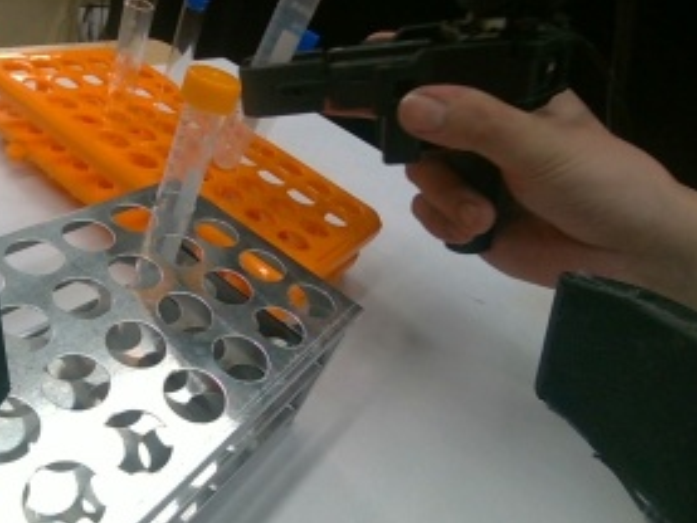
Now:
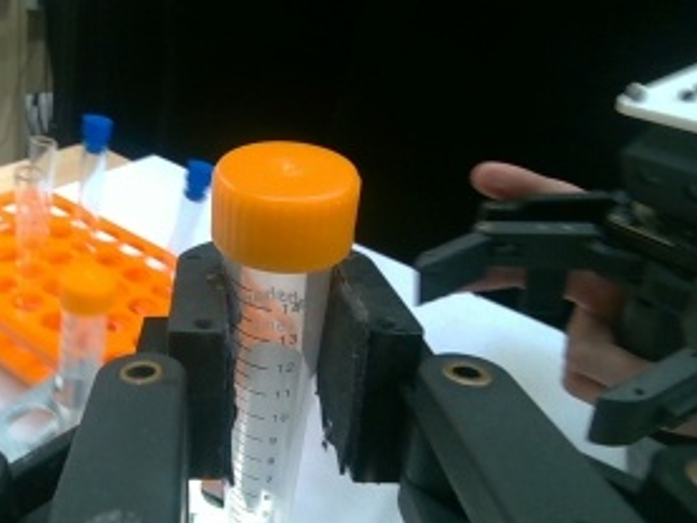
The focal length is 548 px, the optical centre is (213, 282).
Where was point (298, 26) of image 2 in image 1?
out of view
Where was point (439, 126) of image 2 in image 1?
hidden
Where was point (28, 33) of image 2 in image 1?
out of view
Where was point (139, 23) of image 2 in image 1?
out of view
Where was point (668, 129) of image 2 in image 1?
out of view
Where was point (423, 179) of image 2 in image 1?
hidden
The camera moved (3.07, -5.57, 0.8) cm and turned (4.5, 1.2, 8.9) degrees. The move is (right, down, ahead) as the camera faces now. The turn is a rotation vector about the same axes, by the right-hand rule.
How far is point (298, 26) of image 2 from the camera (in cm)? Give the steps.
In image 1: out of view, so can't triangulate
Depth ≈ 112.2 cm
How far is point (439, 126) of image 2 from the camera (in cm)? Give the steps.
In image 1: hidden, so can't triangulate
Depth ≈ 100.9 cm
